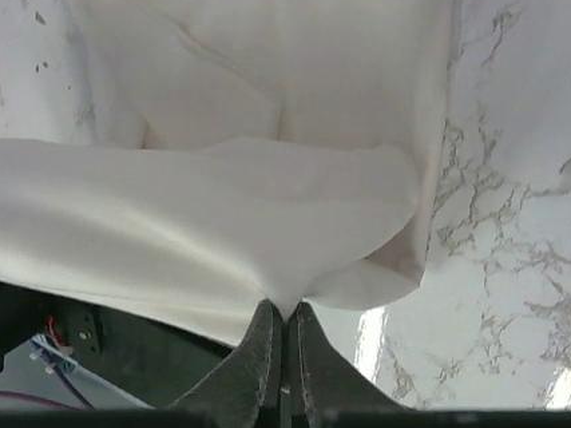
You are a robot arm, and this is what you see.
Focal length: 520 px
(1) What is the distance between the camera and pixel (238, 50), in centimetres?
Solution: 30.8 centimetres from the camera.
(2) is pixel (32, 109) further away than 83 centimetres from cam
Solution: no
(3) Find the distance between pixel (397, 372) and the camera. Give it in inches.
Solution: Around 13.6 inches.
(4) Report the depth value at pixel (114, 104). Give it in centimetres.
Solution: Around 38.4 centimetres.
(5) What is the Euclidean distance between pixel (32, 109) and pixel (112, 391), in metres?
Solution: About 0.308 metres, straight-line.
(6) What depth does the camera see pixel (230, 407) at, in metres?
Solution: 0.075 metres or so.
